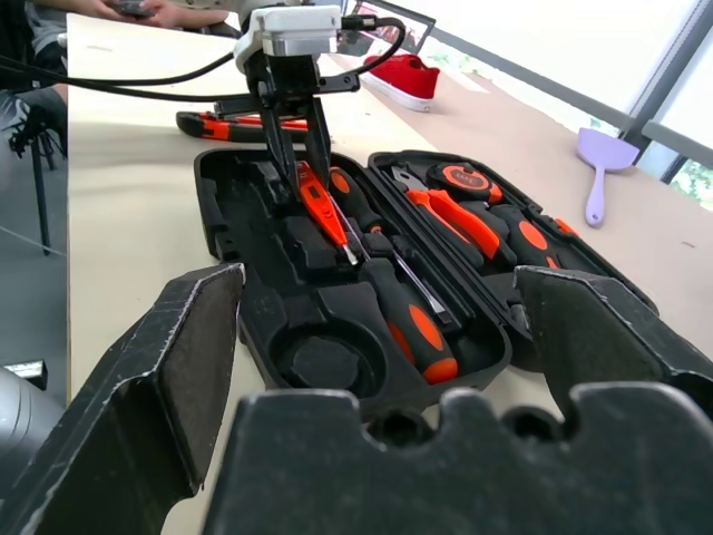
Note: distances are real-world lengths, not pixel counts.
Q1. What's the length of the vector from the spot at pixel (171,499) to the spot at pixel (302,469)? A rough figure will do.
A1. 0.03 m

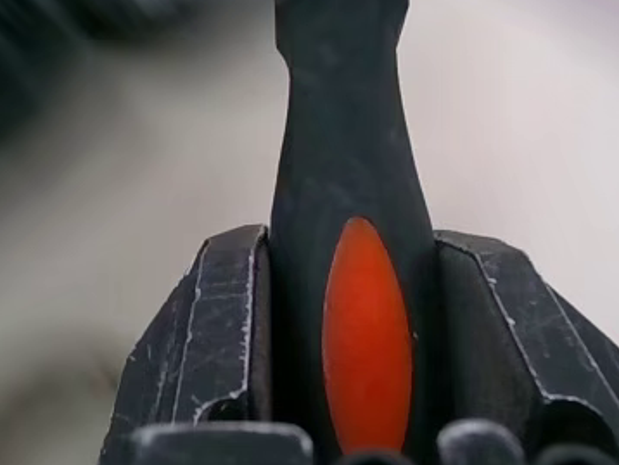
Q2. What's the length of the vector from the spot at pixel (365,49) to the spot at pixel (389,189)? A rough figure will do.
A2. 0.02 m

